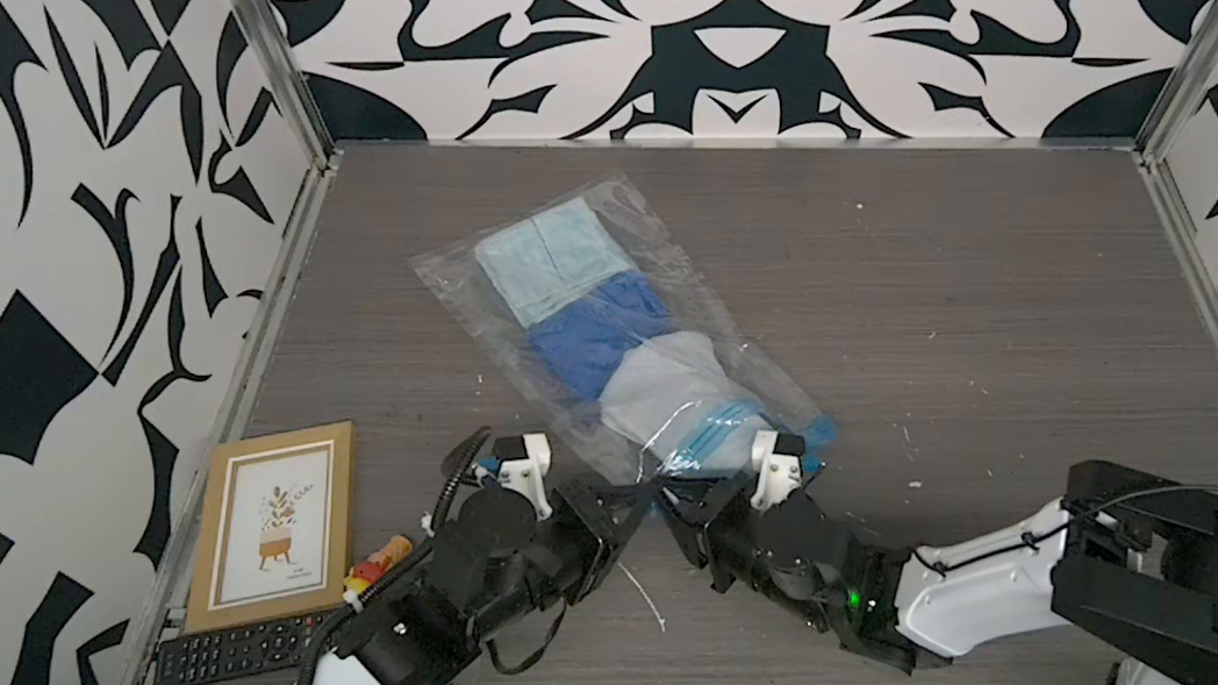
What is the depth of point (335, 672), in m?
0.58
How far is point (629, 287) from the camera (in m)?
1.02
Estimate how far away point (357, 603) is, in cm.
64.0
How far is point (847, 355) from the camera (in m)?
1.02
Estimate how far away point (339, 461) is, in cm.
91.7
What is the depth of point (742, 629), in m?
0.84
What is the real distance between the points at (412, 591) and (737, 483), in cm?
26.9
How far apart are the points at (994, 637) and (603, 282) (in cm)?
58.2
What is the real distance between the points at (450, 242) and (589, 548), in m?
0.51
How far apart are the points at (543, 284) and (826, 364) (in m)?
0.34
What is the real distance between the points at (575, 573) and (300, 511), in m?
0.35
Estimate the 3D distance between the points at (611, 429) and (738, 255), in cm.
29.3
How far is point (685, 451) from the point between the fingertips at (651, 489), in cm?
4.6
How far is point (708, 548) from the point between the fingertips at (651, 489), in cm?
10.5
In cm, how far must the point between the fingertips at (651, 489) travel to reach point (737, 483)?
10.9
